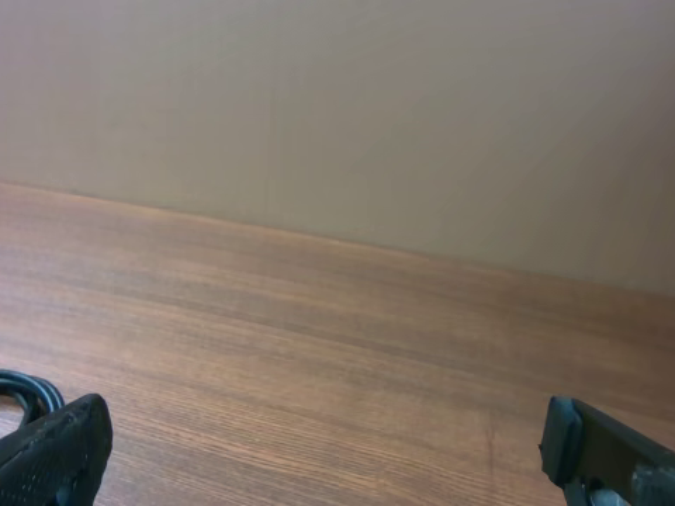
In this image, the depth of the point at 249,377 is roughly 0.375 m.
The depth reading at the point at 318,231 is 0.650 m.
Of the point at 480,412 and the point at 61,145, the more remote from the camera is the point at 61,145.
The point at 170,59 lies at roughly 0.593 m from the camera.
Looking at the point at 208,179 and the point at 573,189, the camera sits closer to the point at 573,189.
